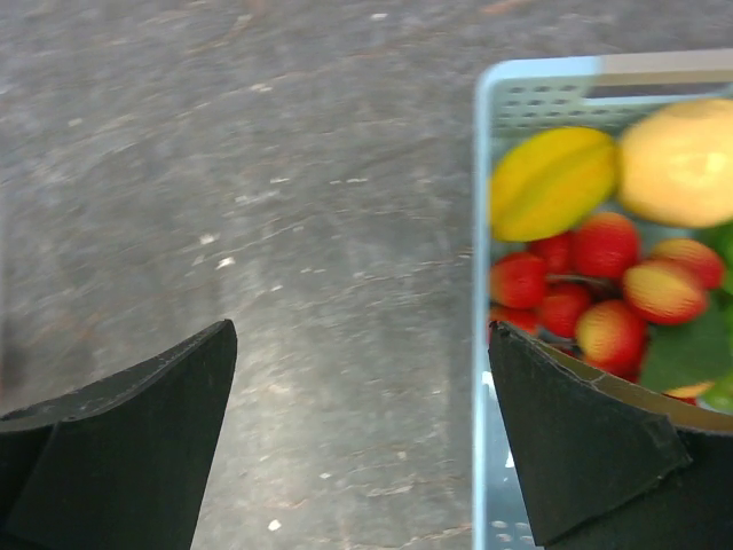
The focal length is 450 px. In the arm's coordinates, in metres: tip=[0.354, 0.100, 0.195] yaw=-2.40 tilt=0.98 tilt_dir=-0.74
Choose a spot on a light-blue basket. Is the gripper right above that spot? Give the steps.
Light-blue basket: pixel (528, 96)
Where the gripper would land: (396, 319)
Error right in the image ≈ 0.085 m
Error up in the image ≈ 0.135 m
Image right, in the arm's axes = (cos(yaw), sin(yaw)) = (cos(-2.40), sin(-2.40)) = (-0.737, -0.675)
Image up, in the arm's axes = (-sin(yaw), cos(yaw)) = (0.675, -0.737)
Move = error right × image right + error up × image up = 0.085 × (-0.737, -0.675) + 0.135 × (0.675, -0.737) = (0.028, -0.157) m
Goal = tip + move = (0.354, 0.100) + (0.028, -0.157) = (0.382, -0.057) m
Distance to move = √(0.028² + (-0.157)²) = 0.159 m
Lined up (within 0.02 m)? 0.159 ≥ 0.02, so no
